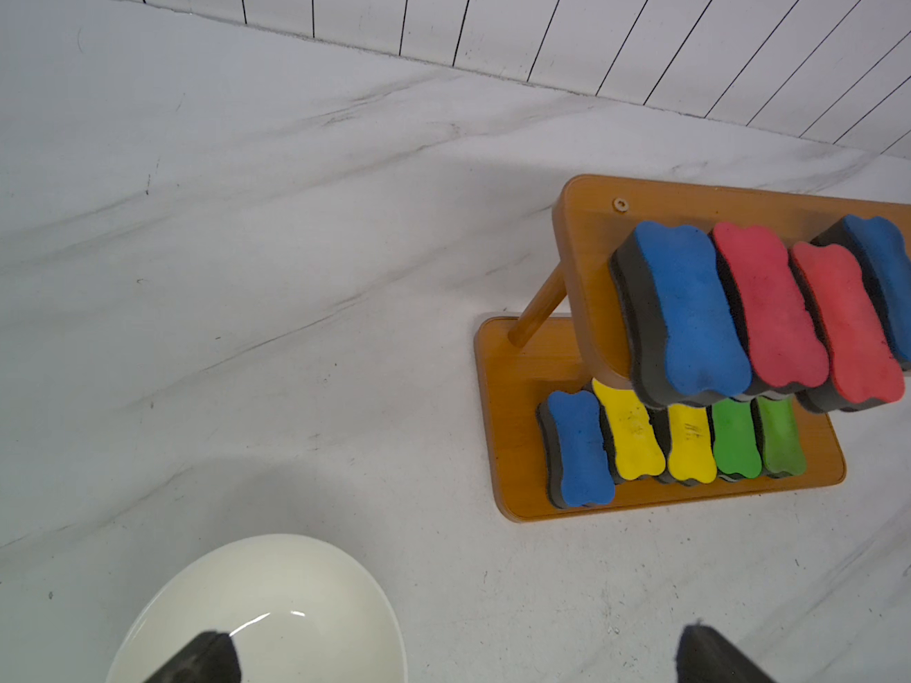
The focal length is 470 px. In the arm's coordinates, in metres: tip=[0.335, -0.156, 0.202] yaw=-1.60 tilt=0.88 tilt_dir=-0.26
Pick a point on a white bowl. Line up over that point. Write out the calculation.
White bowl: at (278, 590)
Going straight down, the gripper lands at: (366, 610)
Offset right in the picture ≈ -0.042 m
Offset up in the picture ≈ 0.008 m
Picture right, in the arm's axes = (cos(yaw), sin(yaw)) = (cos(-1.60), sin(-1.60)) = (-0.029, -1.000)
Picture up, in the arm's axes = (-sin(yaw), cos(yaw)) = (1.000, -0.029)
Move = offset right × picture right + offset up × picture up = -0.042 × (-0.029, -1.000) + 0.008 × (1.000, -0.029) = (0.009, 0.042) m
New position = tip + move = (0.335, -0.156) + (0.009, 0.042) = (0.344, -0.114) m
Distance to move = √(0.009² + 0.042²) = 0.043 m
Lined up already (within 0.02 m)? 0.043 ≥ 0.02, so no
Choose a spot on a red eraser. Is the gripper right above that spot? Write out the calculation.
Red eraser: at (787, 353)
Going straight down, the gripper lands at: (366, 610)
Offset right in the picture ≈ 0.144 m
Offset up in the picture ≈ 0.088 m
Picture right, in the arm's axes = (cos(yaw), sin(yaw)) = (cos(-1.60), sin(-1.60)) = (-0.029, -1.000)
Picture up, in the arm's axes = (-sin(yaw), cos(yaw)) = (1.000, -0.029)
Move = offset right × picture right + offset up × picture up = 0.144 × (-0.029, -1.000) + 0.088 × (1.000, -0.029) = (0.084, -0.147) m
New position = tip + move = (0.335, -0.156) + (0.084, -0.147) = (0.419, -0.303) m
Distance to move = √(0.084² + (-0.147)²) = 0.169 m
Lined up (within 0.02 m)? 0.169 ≥ 0.02, so no
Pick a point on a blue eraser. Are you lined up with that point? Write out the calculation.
Blue eraser: at (569, 413)
Going straight down, the gripper lands at: (366, 610)
Offset right in the picture ≈ 0.127 m
Offset up in the picture ≈ 0.106 m
Picture right, in the arm's axes = (cos(yaw), sin(yaw)) = (cos(-1.60), sin(-1.60)) = (-0.029, -1.000)
Picture up, in the arm's axes = (-sin(yaw), cos(yaw)) = (1.000, -0.029)
Move = offset right × picture right + offset up × picture up = 0.127 × (-0.029, -1.000) + 0.106 × (1.000, -0.029) = (0.102, -0.130) m
New position = tip + move = (0.335, -0.156) + (0.102, -0.130) = (0.437, -0.286) m
Distance to move = √(0.102² + (-0.130)²) = 0.165 m
Lined up (within 0.02 m)? 0.165 ≥ 0.02, so no
